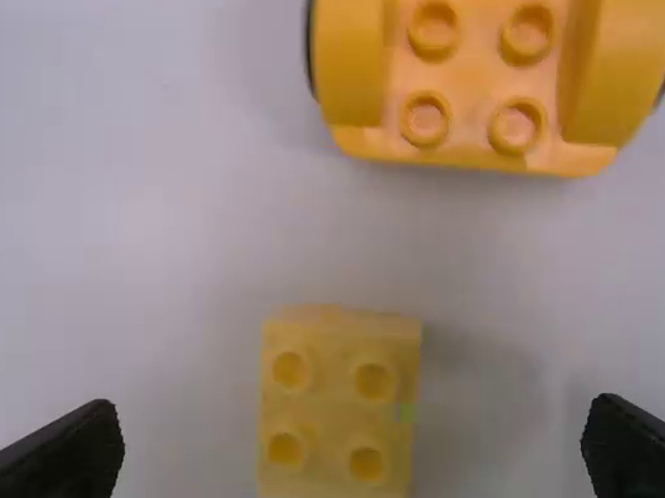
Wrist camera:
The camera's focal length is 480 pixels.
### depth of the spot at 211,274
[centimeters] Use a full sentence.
The depth of the spot at 211,274 is 12.1cm.

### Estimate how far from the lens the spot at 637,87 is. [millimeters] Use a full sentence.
Seen from the camera, the spot at 637,87 lies at a depth of 72mm.

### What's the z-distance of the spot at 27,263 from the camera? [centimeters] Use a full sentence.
Along the camera's viewing axis, the spot at 27,263 is 13.3cm out.

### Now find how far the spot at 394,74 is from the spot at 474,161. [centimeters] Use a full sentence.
In the real scene, the spot at 474,161 and the spot at 394,74 are separated by 2.1cm, point to point.

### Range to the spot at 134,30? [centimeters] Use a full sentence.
In this image, the depth of the spot at 134,30 is roughly 12.1cm.

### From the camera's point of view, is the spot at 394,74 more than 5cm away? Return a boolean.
True

